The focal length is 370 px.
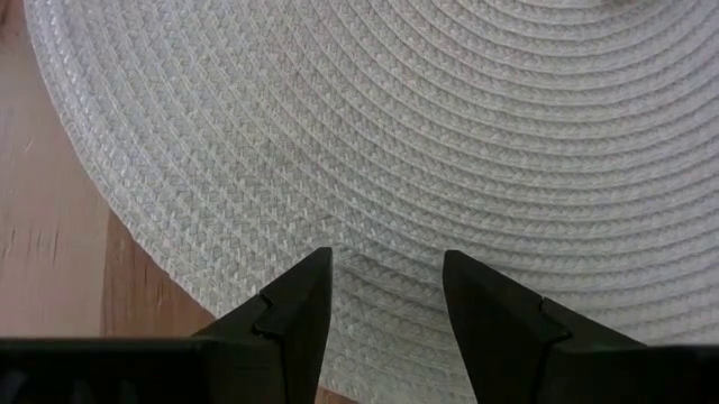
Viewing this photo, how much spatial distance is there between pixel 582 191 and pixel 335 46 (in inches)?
3.71

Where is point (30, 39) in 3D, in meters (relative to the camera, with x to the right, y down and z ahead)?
(-0.108, -0.054, 0.117)

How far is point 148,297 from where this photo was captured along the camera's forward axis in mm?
112

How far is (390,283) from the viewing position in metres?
0.113

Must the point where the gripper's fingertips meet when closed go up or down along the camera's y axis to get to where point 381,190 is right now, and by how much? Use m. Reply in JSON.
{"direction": "up", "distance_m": 0.024}

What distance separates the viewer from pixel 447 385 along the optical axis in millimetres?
111

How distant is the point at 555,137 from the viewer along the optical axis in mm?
118

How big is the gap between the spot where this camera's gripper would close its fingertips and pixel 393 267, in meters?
0.004

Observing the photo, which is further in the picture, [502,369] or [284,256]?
[284,256]

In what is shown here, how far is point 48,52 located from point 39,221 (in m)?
0.055

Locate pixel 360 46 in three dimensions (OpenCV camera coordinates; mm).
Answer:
(-1, -53, 120)

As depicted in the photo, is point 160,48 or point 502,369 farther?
point 160,48

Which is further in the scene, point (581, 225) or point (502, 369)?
point (581, 225)

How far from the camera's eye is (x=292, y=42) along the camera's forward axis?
120mm

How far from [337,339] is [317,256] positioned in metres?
0.031

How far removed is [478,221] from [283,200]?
62 mm

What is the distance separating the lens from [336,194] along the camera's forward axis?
0.115 meters

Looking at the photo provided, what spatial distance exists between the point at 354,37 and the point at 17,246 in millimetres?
126

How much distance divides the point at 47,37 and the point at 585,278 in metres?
0.191

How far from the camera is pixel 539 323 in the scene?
65 millimetres

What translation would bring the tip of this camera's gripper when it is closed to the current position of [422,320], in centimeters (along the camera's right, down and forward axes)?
(0.9, 1.7, 0.3)

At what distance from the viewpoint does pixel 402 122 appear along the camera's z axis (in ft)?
0.385

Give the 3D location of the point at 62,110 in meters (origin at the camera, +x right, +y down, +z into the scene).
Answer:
(-0.096, -0.030, 0.115)

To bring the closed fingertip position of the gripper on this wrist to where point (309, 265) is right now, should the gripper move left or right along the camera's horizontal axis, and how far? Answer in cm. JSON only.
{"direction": "left", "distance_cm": 2.3}

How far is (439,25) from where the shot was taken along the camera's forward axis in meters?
0.122
